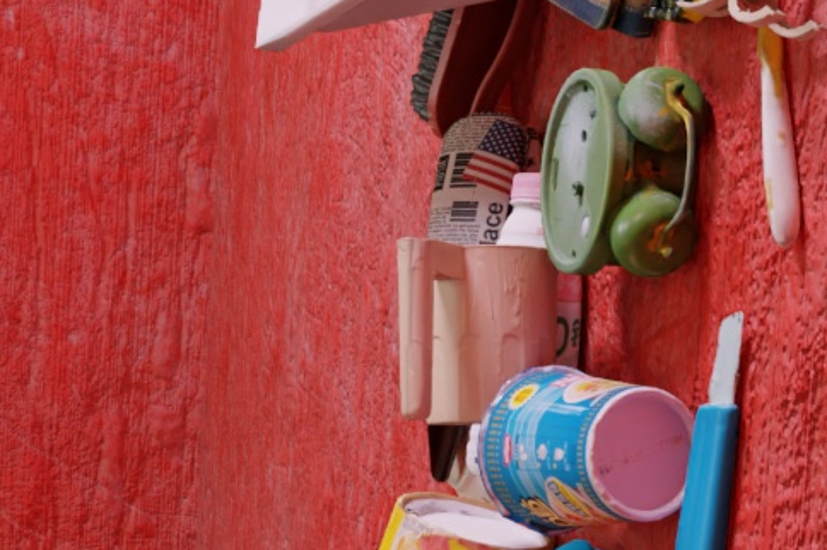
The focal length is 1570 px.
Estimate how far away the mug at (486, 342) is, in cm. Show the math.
Edges: (462, 244), (462, 425)
Real span ≈ 10.7 cm
Span in pixels = 425 - 244 = 181 px
Depth = focal length · real span / span in pixels = 1570 · 10.7 / 181 = 92.8 cm
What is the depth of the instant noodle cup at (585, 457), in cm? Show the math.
Edges: (480, 448), (690, 448)
Real span ≈ 11.5 cm
Span in pixels = 690 - 480 = 210 px
Depth = focal length · real span / span in pixels = 1570 · 11.5 / 210 = 86.0 cm
